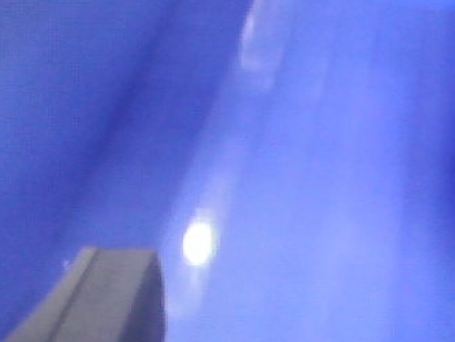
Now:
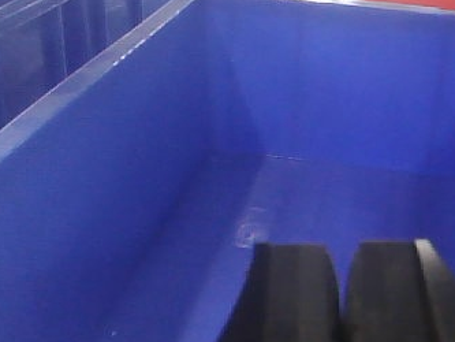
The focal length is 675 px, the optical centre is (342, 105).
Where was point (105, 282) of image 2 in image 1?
[45, 206]
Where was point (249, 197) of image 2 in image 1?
[238, 53]
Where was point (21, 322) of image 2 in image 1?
out of view
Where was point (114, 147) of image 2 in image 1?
[23, 29]
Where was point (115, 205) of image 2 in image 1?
[42, 107]
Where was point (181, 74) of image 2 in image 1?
out of view
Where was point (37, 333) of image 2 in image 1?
out of view
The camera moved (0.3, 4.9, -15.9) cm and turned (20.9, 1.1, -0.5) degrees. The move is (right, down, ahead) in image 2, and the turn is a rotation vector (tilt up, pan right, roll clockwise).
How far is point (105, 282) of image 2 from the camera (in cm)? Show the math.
In image 1: (45, 206)
Lens distortion: small
Without the rotation = (45, 206) rotated by (-20.9, -1.1, 0.5) degrees = (-14, 485)
Disparity in y = 485 - 282 = 203 px
Pixels from centre = 485 - 105 = 380 px
Depth = (focal length * move down - pixels from centre * move ahead) / disparity = (675 * 4.9 - 380 * (-15.9)) / 203 = (3307.5 - (-6042)) / 203 = 9349.5 / 203 = 46.1 cm
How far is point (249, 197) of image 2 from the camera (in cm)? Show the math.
In image 1: (238, 53)
Lens distortion: small
Without the rotation = (238, 53) rotated by (-20.9, -1.1, 0.5) degrees = (220, 304)
Disparity in y = 304 - 197 = 107 px
Pixels from centre = 304 - 105 = 199 px
Depth = (focal length * move down - pixels from centre * move ahead) / disparity = (675 * 4.9 - 199 * (-15.9)) / 107 = (3307.5 - (-3164.1)) / 107 = 6471.6 / 107 = 60.5 cm
